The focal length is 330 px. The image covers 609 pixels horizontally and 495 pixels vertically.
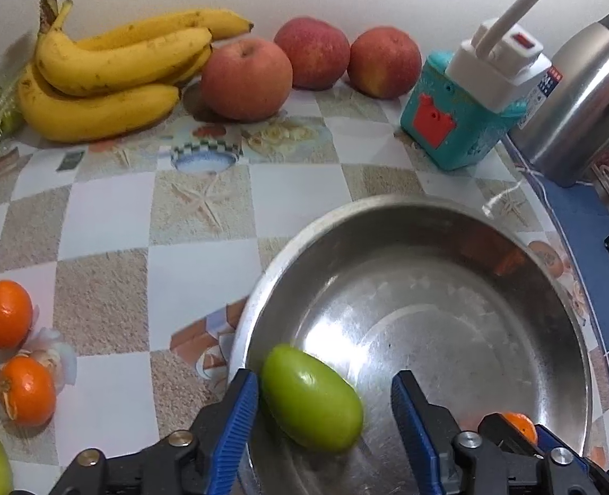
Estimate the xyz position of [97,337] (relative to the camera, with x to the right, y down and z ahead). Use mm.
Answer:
(-117, 46, 151)

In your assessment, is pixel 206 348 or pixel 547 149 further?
pixel 547 149

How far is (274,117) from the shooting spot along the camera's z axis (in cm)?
26.1

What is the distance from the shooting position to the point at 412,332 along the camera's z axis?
183 millimetres

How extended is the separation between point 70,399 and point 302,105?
0.285m

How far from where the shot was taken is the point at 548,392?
0.544 feet

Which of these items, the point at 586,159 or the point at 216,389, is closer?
the point at 216,389

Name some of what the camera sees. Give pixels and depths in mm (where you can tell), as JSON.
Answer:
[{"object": "teal box", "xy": [453, 123], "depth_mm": 229}, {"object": "steel kettle", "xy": [596, 98]}, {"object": "steel bowl", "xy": [501, 245], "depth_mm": 197}, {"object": "green oval fruit", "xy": [310, 404], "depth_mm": 116}]

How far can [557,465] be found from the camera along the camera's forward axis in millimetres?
50

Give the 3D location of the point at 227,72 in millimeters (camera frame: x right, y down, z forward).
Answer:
(-57, -130, 212)

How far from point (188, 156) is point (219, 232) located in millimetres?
72

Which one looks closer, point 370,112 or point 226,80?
point 226,80

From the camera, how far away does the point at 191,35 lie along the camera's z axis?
0.208 meters

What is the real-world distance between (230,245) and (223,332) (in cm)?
5.3

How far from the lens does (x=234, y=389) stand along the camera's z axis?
98mm

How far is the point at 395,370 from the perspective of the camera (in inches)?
6.67

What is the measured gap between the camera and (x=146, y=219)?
19.0cm

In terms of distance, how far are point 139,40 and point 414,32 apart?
307mm
